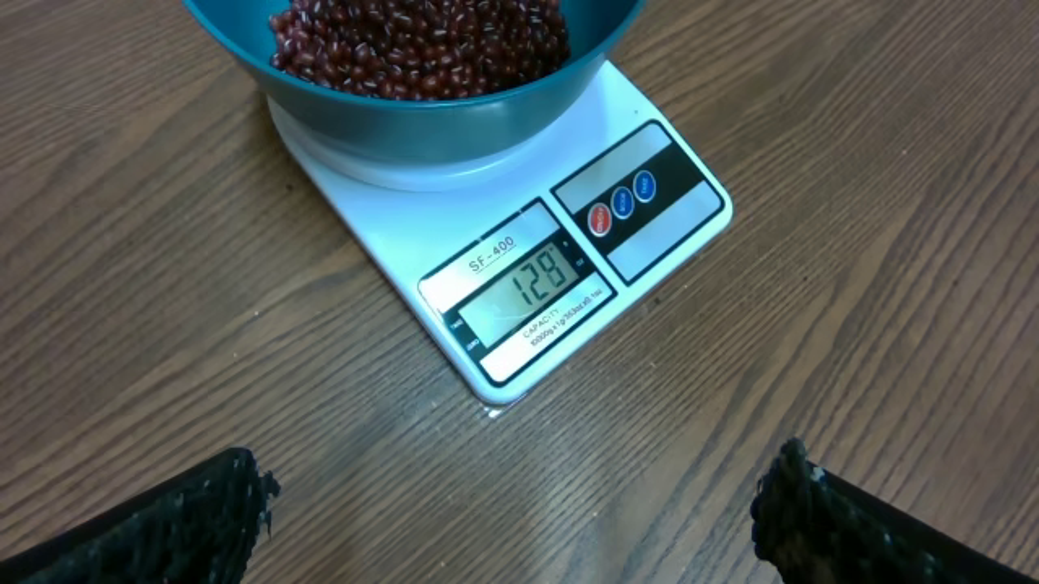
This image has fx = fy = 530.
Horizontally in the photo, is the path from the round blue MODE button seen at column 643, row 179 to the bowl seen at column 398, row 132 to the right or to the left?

left

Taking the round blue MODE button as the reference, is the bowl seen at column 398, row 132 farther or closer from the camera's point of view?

closer

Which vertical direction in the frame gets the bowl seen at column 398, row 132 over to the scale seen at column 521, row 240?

down

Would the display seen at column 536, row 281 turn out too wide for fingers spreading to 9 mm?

yes

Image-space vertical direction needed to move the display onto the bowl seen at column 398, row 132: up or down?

up

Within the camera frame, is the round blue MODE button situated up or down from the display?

up

